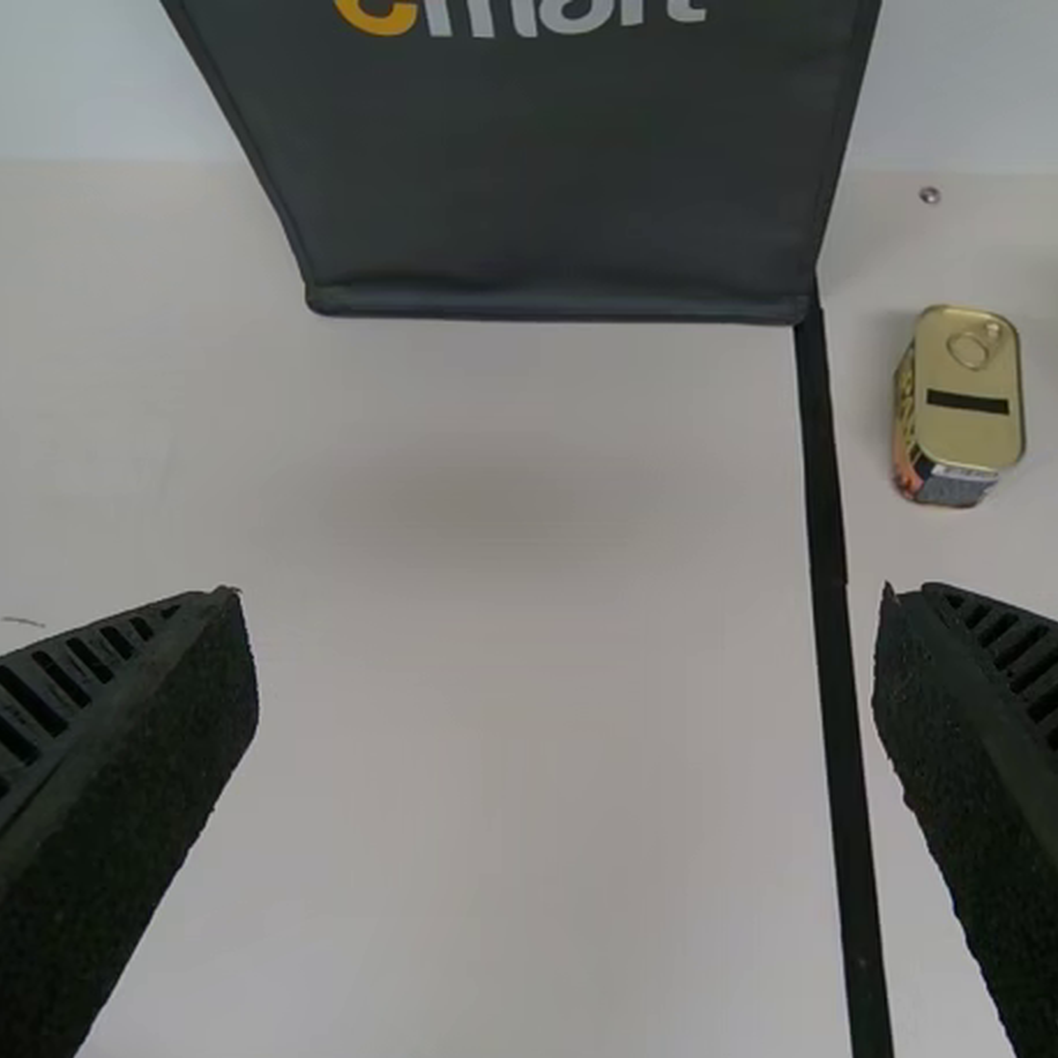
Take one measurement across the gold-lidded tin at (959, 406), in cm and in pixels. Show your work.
True size ≈ 10.7 cm
Opposite edges: (959, 308), (959, 507)
Apparent size = 507 - 308 = 199 px
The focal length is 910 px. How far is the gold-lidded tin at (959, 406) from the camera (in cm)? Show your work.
Distance = focal length × true size / apparent size = 910 × 10.7 / 199 = 48.9 cm
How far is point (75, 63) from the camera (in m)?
0.527
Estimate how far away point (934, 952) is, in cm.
39.7
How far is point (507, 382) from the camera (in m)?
0.518
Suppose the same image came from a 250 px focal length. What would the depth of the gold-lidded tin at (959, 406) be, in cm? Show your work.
Distance = focal length × true size / apparent size = 250 × 10.7 / 199 = 13.4 cm
